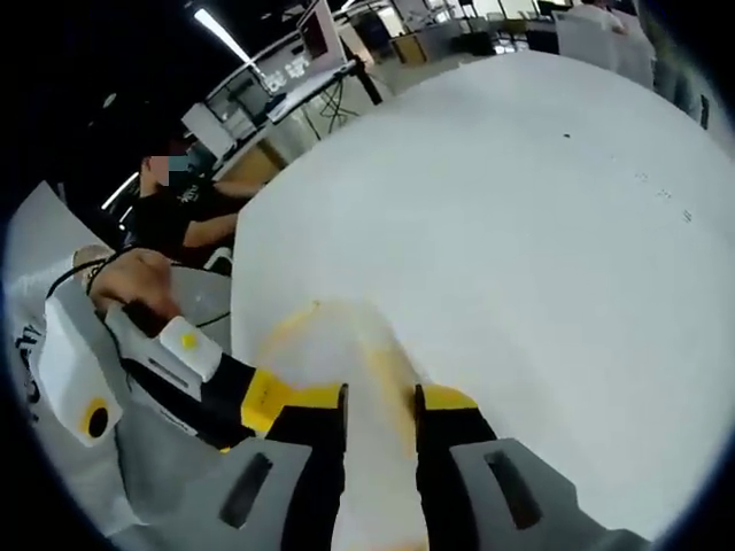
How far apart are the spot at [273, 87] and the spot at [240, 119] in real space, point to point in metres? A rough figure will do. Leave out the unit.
0.8
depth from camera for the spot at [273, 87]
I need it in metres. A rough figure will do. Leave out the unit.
2.9
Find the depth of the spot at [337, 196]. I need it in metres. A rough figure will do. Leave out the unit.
0.4
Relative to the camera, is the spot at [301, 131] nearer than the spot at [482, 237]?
No
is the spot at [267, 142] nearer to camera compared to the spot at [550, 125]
No
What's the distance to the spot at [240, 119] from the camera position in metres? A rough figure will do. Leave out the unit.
3.1
